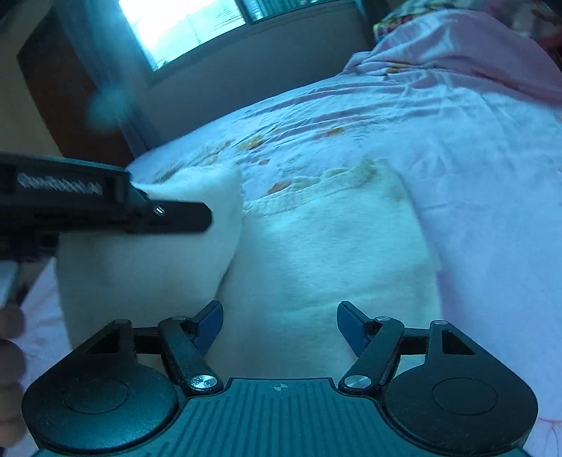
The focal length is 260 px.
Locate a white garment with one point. 316,266
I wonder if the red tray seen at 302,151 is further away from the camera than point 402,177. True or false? I can't find the red tray in this picture.
